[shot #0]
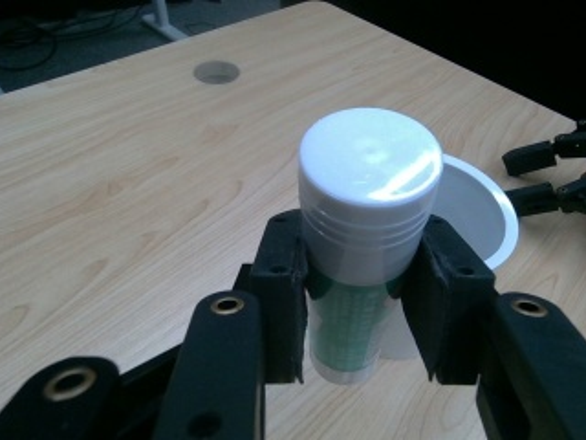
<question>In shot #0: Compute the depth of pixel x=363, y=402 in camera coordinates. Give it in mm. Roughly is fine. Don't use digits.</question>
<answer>two hundred twenty-three millimetres</answer>
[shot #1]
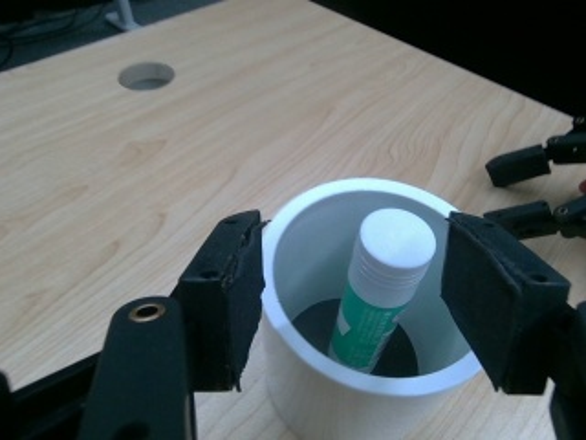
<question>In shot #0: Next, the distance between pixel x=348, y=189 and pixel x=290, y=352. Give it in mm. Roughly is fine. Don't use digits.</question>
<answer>thirty-five millimetres</answer>
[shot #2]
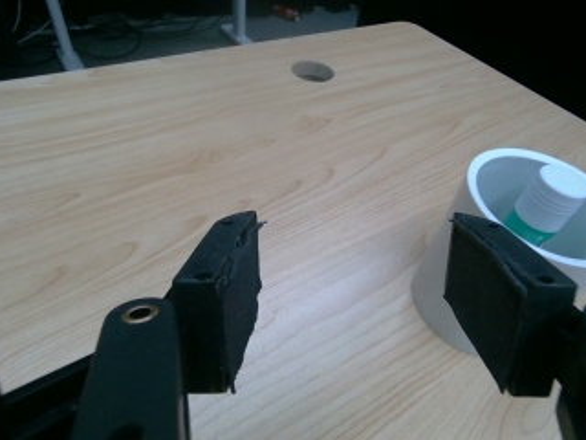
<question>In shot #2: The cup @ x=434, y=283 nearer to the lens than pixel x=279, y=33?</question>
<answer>yes</answer>
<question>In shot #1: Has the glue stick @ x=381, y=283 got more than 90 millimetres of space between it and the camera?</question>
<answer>yes</answer>
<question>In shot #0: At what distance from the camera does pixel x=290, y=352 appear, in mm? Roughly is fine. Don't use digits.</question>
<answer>seventy-nine millimetres</answer>
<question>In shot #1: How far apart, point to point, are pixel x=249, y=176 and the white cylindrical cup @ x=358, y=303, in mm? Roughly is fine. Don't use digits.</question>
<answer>one hundred seventy-three millimetres</answer>
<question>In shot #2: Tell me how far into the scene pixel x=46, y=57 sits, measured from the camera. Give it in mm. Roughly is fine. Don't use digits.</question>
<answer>one thousand six hundred twenty millimetres</answer>
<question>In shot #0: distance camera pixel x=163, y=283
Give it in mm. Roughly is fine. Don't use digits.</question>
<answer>two hundred sixty-seven millimetres</answer>
